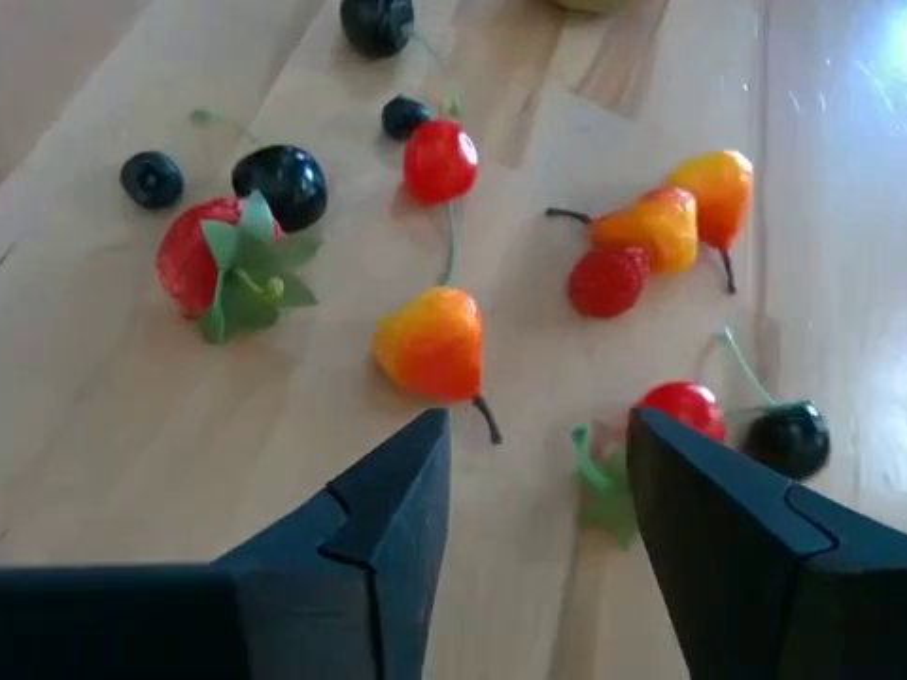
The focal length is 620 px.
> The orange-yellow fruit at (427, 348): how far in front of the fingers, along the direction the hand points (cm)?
4.9
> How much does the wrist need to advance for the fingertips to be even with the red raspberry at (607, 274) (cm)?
9.1
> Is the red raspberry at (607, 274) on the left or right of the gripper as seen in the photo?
right
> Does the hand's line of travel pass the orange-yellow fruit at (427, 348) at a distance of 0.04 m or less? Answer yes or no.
yes
